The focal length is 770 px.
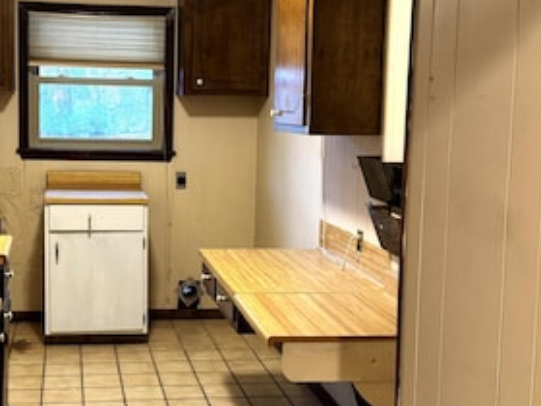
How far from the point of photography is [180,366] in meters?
4.47

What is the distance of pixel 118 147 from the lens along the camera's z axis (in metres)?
5.13

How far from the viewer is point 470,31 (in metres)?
1.29

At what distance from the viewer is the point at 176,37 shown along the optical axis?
5.06 metres

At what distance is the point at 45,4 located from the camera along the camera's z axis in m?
4.81

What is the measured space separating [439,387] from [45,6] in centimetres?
416

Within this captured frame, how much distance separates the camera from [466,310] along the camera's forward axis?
130cm

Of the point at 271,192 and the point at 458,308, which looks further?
the point at 271,192

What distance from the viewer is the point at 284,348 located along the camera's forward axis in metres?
2.43

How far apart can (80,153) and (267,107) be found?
1296 millimetres

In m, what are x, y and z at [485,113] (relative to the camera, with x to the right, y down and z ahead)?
(0.33, -0.14, 1.24)

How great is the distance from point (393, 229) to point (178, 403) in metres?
1.71

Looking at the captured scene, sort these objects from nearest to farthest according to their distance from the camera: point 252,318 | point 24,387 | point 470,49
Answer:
point 470,49
point 252,318
point 24,387

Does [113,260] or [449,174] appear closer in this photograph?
[449,174]

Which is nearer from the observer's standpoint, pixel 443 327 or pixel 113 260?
pixel 443 327

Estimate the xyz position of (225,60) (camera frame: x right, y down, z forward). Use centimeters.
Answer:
(-30, -91, 490)

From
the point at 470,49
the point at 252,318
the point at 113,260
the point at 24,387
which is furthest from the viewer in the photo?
the point at 113,260

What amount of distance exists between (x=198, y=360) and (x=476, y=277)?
11.5ft

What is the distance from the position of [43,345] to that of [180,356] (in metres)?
0.88

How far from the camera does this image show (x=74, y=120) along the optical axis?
5027mm

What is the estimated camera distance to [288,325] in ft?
8.24

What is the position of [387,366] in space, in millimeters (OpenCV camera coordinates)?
(361, 517, 2514)

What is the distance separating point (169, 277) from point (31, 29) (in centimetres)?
192
